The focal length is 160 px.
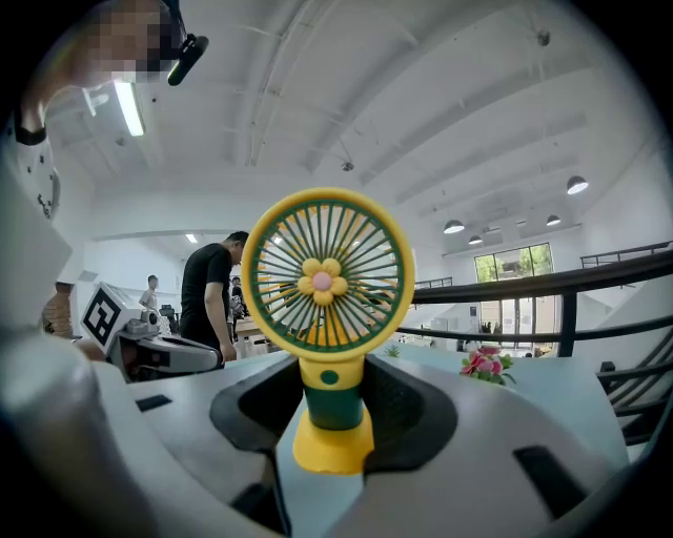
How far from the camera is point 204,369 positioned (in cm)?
13.9

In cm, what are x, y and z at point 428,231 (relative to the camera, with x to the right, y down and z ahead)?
(327.3, -148.5, 509.3)

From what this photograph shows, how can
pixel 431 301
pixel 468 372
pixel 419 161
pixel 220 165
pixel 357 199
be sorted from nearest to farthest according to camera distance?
pixel 357 199 → pixel 468 372 → pixel 431 301 → pixel 220 165 → pixel 419 161

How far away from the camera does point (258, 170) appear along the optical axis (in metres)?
2.325

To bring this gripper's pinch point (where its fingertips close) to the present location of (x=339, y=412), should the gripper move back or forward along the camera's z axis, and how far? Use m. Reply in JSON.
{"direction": "back", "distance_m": 0.025}

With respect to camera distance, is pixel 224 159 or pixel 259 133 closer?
pixel 259 133

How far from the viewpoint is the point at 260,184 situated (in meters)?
2.347

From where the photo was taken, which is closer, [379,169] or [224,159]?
[224,159]

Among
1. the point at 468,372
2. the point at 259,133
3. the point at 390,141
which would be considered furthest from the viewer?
the point at 390,141

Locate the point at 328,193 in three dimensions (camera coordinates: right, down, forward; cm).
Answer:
(-0.4, -3.9, 7.3)

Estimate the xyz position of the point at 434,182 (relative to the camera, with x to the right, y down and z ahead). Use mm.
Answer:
(2433, -2258, 3246)

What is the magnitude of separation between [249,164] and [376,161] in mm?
2471

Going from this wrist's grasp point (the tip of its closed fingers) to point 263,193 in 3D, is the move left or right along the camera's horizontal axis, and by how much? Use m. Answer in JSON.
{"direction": "left", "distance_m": 1.221}

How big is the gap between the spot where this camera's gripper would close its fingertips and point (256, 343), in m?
1.598

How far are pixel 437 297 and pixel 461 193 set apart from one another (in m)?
4.764

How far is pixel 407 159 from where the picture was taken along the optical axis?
2.729 metres

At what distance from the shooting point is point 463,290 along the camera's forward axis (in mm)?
567

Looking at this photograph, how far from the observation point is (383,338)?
0.238ft

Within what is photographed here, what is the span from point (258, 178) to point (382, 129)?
228.6 cm

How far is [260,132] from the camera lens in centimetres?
163.7

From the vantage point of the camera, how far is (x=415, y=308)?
4.442 m

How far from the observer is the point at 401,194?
400.0 cm

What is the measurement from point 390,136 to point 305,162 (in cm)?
165.5

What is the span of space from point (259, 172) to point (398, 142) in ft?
8.539

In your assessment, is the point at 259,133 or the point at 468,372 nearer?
the point at 468,372

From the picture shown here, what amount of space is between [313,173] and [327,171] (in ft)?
0.953

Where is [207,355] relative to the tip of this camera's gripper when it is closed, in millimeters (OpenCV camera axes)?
(-150, 47, 43)
